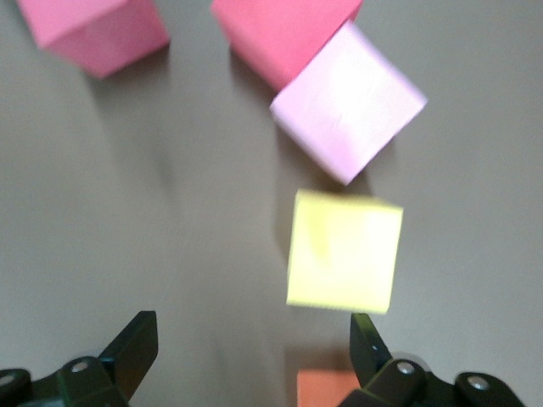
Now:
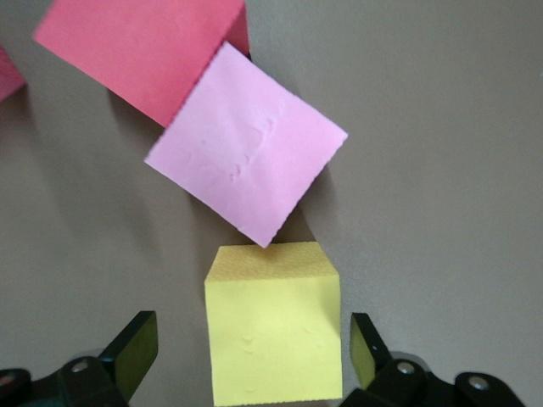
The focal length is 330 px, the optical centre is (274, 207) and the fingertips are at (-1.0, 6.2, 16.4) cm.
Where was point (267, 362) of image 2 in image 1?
[334, 272]
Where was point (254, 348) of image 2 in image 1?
[325, 259]
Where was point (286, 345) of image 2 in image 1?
[351, 261]
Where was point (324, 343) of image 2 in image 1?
[381, 265]
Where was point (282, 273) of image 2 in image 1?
[356, 205]
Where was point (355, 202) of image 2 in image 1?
[413, 173]
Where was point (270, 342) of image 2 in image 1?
[339, 256]
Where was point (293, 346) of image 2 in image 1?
[356, 263]
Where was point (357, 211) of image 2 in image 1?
[413, 181]
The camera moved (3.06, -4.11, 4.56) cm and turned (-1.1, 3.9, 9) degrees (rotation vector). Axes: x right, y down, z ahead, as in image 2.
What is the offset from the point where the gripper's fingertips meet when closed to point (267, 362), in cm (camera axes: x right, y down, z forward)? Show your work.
Match in image 1: (334, 272)
Lens distortion: small
With the camera's turn undone = (334, 272) rotated by (1.1, -3.9, -9) degrees = (320, 257)
Disparity in y = 257 - 362 = -105 px
Pixels from centre = 257 - 207 = 50 px
Depth = (focal length * move down - pixels from centre * move ahead) / disparity = (330 * (-4.11) - 50 * 4.56) / (-105) = (-1356.3 - 228) / (-105) = -1584.3 / (-105) = 15.1 cm
Right of the camera = (x - centre x) * depth / focal length = (267 - 274) * 15.1 / 330 = -0.3 cm
Down from the camera = (y - centre y) * depth / focal length = (362 - 207) * 15.1 / 330 = 7.1 cm
Offset = (right, down, depth) - fingertips = (-0.3, 7.1, 15.1) - (-1.0, 6.2, 16.4) = (0.7, 0.9, -1.3) cm
If I closed now, would that point be between the fingertips? yes
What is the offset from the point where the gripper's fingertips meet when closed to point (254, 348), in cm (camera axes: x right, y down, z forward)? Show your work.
Match in image 1: (325, 259)
Lens distortion: small
With the camera's turn undone = (325, 259) rotated by (1.1, -3.9, -9) degrees = (309, 245)
Disparity in y = 245 - 348 = -103 px
Pixels from centre = 245 - 207 = 38 px
Depth = (focal length * move down - pixels from centre * move ahead) / disparity = (330 * (-4.11) - 38 * 4.56) / (-103) = (-1356.3 - 173.28) / (-103) = -1529.58 / (-103) = 14.9 cm
Right of the camera = (x - centre x) * depth / focal length = (254 - 274) * 14.9 / 330 = -0.9 cm
Down from the camera = (y - centre y) * depth / focal length = (348 - 207) * 14.9 / 330 = 6.4 cm
Offset = (right, down, depth) - fingertips = (-0.9, 6.4, 14.9) - (-1.0, 6.2, 16.4) = (0.1, 0.2, -1.5) cm
If I closed now, would that point be between the fingertips? yes
